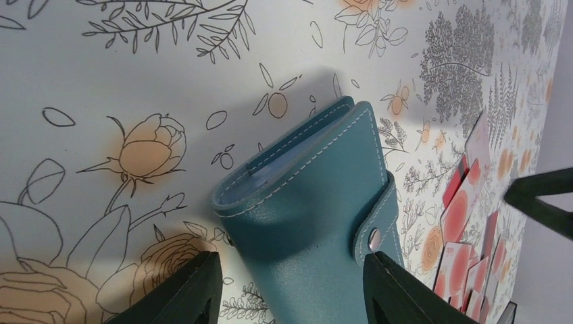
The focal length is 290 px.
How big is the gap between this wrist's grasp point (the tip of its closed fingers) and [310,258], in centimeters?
0.9

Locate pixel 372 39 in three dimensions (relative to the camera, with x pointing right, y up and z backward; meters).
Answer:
(0.041, 0.059, -0.140)

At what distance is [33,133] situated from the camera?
62 millimetres

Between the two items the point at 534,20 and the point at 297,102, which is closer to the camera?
the point at 297,102

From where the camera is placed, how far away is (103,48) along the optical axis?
2.69 inches

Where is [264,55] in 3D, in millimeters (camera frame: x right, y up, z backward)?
(-8, 36, -100)

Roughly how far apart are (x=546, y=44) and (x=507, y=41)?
0.237m

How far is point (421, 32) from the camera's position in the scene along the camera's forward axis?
0.172 meters

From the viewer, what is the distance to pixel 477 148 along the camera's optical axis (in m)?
0.278

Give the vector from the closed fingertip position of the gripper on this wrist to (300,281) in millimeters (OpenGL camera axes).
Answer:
(3, -7, -6)

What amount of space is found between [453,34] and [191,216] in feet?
0.703

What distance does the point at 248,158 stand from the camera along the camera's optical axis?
10.2 centimetres

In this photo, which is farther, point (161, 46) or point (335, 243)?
point (335, 243)

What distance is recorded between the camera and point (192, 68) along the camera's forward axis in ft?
0.275

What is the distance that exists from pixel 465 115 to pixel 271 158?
0.216m

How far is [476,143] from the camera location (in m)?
0.273

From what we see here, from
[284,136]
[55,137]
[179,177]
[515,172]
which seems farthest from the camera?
[515,172]

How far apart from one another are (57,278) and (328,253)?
0.080m

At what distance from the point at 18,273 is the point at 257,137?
70 mm

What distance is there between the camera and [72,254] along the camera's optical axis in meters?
0.071

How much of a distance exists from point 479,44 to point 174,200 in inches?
10.77

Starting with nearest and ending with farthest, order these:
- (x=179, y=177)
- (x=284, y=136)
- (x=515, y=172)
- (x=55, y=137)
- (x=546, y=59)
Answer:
(x=55, y=137), (x=179, y=177), (x=284, y=136), (x=515, y=172), (x=546, y=59)

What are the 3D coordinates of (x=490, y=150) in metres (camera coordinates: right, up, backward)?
(0.224, 0.011, -0.321)

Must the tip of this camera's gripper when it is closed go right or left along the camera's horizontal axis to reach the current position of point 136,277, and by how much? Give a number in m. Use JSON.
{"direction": "left", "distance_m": 0.045}

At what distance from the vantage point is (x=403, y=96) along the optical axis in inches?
6.68

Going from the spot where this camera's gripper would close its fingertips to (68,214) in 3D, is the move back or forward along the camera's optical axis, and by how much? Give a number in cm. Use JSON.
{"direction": "back", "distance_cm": 2.6}

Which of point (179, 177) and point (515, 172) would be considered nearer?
point (179, 177)
